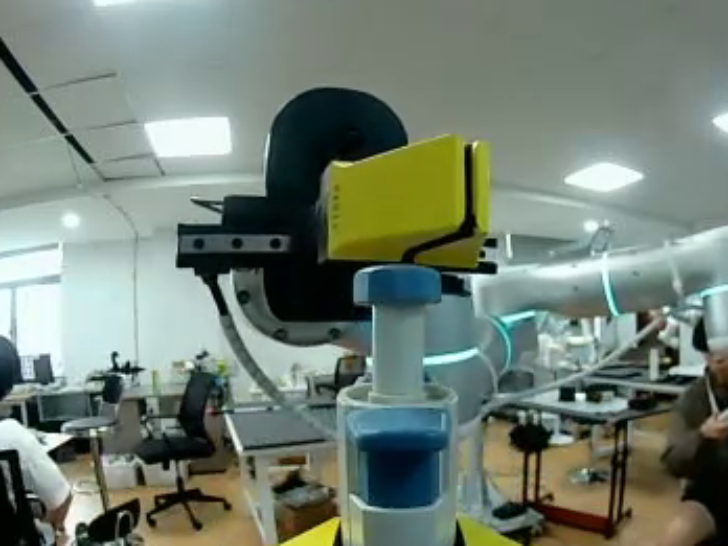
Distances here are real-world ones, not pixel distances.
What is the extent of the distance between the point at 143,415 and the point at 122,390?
1.360 metres

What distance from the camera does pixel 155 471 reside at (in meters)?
3.092

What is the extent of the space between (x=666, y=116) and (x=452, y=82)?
161.2 cm

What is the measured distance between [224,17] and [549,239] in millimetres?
5787

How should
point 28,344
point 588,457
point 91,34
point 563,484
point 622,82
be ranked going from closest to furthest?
point 91,34, point 622,82, point 563,484, point 588,457, point 28,344

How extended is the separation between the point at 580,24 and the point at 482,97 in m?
0.966

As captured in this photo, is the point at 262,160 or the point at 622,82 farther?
the point at 262,160

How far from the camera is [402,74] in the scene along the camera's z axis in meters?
2.455

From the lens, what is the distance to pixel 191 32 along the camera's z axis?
1839 millimetres

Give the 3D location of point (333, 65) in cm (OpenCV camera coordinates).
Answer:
(-18.5, -118.9, 233.4)

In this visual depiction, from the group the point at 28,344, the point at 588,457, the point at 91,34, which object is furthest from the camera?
the point at 28,344

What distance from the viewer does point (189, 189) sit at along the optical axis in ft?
12.337

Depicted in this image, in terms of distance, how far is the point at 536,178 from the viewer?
13.885ft

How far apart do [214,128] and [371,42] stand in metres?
1.253

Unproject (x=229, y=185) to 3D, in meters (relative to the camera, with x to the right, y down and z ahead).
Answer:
(-1.201, -0.817, 3.819)

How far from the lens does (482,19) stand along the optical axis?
6.223ft

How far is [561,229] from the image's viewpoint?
5.963 m

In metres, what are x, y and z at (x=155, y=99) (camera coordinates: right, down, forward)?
(-1.274, -1.121, 2.390)

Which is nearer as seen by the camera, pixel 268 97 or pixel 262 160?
pixel 268 97

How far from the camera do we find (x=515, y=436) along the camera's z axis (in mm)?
3804

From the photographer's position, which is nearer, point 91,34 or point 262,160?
point 91,34

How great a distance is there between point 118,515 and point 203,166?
2.962m

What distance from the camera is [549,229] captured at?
233.65 inches
